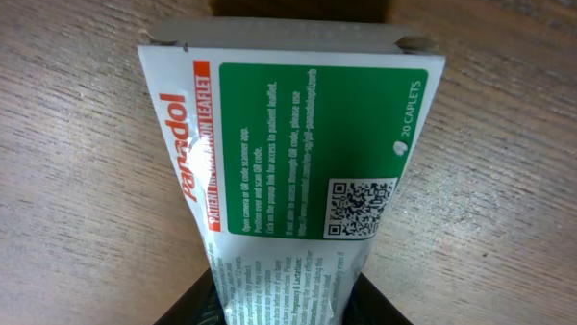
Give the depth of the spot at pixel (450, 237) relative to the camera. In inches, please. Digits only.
4.3
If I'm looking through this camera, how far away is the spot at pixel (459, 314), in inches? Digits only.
5.3
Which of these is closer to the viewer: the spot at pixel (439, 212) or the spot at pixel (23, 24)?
spot at pixel (23, 24)
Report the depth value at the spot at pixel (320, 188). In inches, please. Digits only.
2.5
